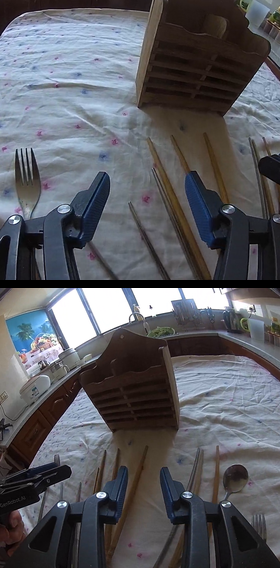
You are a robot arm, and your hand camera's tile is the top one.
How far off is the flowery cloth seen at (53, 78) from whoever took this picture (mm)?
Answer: Approximately 228 mm.
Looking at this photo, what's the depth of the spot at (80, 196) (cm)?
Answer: Approximately 9.2 cm.
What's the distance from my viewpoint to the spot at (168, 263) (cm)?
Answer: Approximately 13.3 cm.
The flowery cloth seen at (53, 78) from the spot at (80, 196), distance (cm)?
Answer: Approximately 20.3 cm.
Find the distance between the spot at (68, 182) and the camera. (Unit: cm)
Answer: Approximately 15.8 cm.
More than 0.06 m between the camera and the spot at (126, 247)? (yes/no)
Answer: Yes.
